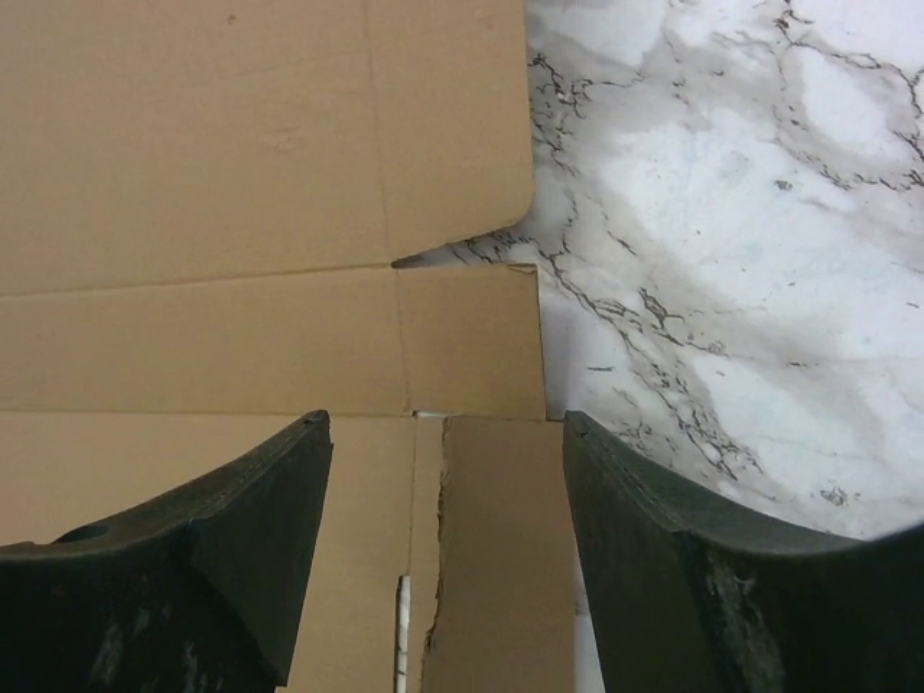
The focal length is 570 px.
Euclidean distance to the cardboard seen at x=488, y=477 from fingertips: 2.4 inches
